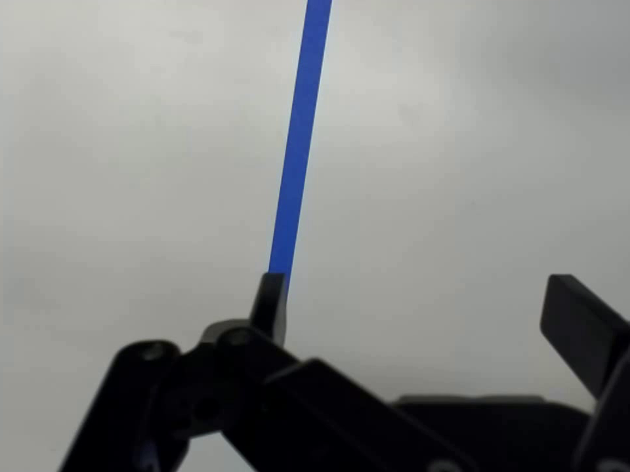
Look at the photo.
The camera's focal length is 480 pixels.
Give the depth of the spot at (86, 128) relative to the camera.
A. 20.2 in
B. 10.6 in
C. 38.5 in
A
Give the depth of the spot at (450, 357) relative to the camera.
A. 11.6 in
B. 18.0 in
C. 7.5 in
B
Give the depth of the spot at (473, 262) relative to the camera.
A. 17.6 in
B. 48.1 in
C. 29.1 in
A
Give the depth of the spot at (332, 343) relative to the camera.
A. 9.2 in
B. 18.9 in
B
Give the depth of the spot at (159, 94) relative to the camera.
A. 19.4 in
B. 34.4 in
A
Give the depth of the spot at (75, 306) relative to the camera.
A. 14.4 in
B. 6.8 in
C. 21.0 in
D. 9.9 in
C
